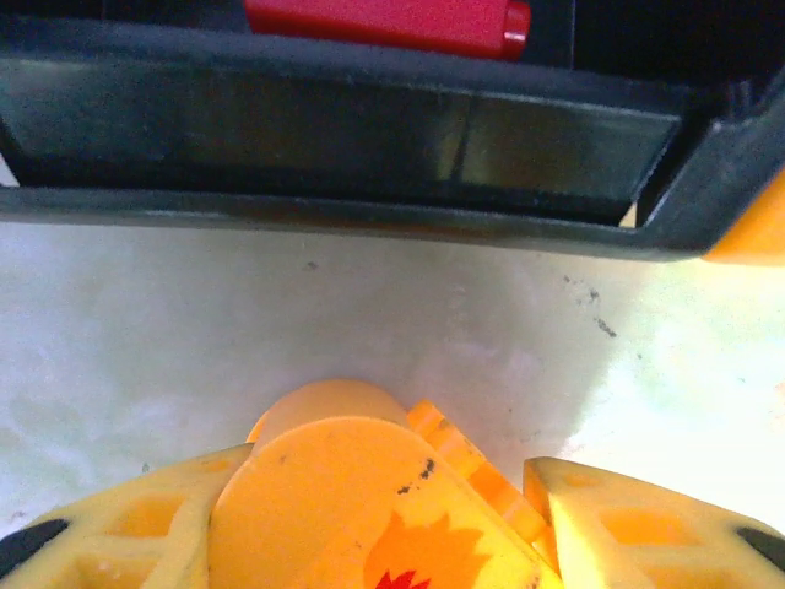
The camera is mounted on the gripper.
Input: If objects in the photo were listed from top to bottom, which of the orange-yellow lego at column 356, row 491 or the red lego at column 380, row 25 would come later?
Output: the orange-yellow lego
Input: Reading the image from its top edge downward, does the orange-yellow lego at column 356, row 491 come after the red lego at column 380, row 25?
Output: yes
